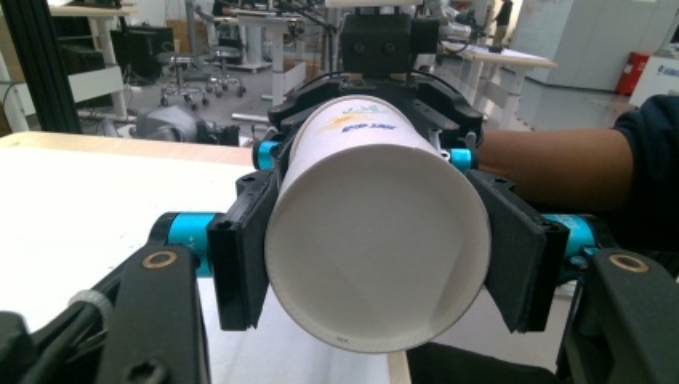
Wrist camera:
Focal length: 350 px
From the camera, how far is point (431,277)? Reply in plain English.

About 85 mm from the camera.

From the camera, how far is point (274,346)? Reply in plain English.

About 234 mm from the camera.

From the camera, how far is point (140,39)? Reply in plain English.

About 3586 mm from the camera.

